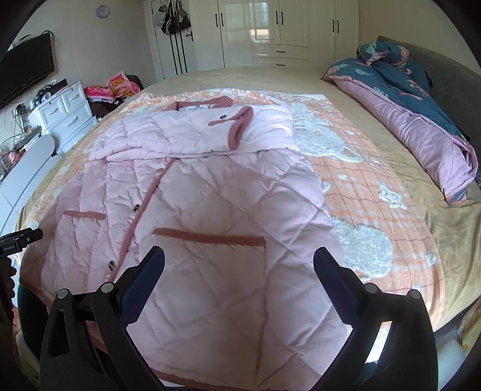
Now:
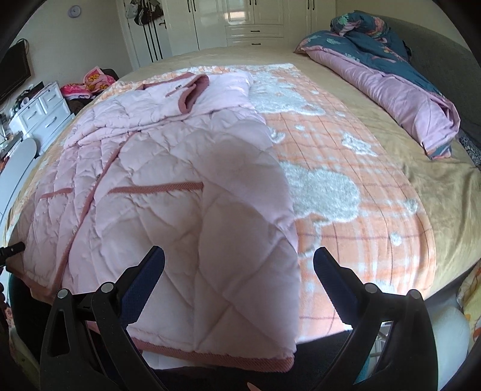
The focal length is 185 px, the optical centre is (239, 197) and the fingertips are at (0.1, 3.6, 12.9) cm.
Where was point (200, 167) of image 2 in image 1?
[259, 219]
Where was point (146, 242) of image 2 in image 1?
[211, 297]
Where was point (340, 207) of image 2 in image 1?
[377, 263]
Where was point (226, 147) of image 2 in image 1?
[284, 200]
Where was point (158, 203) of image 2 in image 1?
[219, 256]
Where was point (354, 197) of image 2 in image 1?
[388, 253]
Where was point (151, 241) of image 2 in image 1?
[216, 296]
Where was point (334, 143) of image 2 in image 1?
[372, 195]
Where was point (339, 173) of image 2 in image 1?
[377, 229]
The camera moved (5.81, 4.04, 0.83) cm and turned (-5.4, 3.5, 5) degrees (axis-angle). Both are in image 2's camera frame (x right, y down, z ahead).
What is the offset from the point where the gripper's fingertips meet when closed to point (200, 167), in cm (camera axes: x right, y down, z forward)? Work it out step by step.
Same point in image 1: (259, 219)
Lens distortion: small
Corrected for the turn = (259, 219) rotated by (5.4, -3.5, -5) degrees = (249, 200)
Shift in x = 249 - 200 = 49 px
Pixels from centre = 249 - 239 = 10 px
Depth = (focal length * move right - pixels from centre * move ahead) / shift = (185 * 5.81 - 10 * 0.83) / 49 = (1074.85 - 8.3) / 49 = 1066.55 / 49 = 21.8 cm
Right of the camera ~ -4.6 cm
Down from the camera ~ -3.7 cm
Offset = (right, down, depth) - fingertips = (-4.6, -3.7, 21.8) - (0.1, 3.6, 12.9) = (-4.7, -7.3, 8.9) cm
Between the fingers? no
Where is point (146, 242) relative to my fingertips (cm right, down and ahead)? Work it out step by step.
Same point in image 1: (211, 297)
Lens distortion: too large to triangulate
Depth ~ 15.3 cm
Right of the camera ~ -8.6 cm
Down from the camera ~ 4.2 cm
Offset = (right, down, depth) - fingertips = (-8.6, 4.2, 15.3) - (0.1, 3.6, 12.9) = (-8.7, 0.6, 2.4) cm
Between the fingers? no
